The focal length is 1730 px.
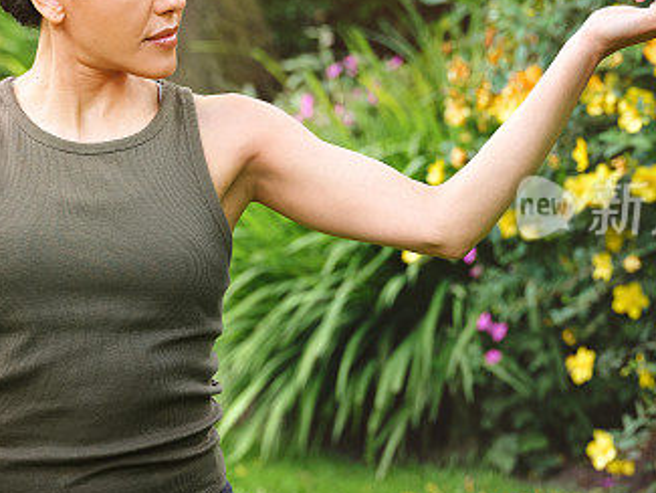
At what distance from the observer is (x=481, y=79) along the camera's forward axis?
5.34m

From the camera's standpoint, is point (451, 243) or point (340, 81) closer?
point (451, 243)

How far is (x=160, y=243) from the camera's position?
2277 mm

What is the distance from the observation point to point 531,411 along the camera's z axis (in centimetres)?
559

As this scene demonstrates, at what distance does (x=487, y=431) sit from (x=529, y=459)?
22 cm

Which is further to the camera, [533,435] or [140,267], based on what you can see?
[533,435]

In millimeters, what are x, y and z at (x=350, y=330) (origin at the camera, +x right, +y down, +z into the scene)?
(71, 275, 5750)

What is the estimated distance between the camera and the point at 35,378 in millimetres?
2269

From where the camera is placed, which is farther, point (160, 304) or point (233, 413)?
point (233, 413)

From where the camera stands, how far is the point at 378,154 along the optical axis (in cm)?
579

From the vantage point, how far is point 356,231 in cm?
244

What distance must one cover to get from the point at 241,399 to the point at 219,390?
10.5 feet

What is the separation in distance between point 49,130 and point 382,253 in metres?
3.17

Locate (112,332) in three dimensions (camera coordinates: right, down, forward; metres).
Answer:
(-0.28, 0.11, 2.26)

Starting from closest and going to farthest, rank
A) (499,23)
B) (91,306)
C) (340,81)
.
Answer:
(91,306)
(499,23)
(340,81)

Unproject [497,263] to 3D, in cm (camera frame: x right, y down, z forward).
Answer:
(53, 5, 552)

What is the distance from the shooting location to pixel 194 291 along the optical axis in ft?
7.56

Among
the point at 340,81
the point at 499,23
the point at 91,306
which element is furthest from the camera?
the point at 340,81

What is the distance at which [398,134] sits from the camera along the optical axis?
5.92 metres

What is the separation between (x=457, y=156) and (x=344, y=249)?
0.49 metres

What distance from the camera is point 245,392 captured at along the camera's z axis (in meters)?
5.63

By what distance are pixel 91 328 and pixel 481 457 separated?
143 inches

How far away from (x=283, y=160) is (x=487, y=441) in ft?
11.4
